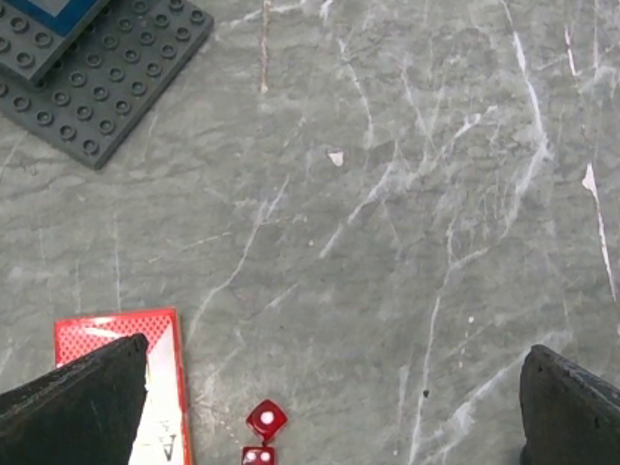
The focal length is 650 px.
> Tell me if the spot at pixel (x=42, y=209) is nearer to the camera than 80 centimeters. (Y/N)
Y
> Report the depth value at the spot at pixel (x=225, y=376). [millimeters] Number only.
373
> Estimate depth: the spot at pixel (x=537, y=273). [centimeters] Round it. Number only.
41
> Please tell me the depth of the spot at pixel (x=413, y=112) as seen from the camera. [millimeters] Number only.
443
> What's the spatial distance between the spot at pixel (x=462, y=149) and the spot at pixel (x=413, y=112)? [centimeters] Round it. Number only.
4
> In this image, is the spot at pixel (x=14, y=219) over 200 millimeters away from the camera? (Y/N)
Y
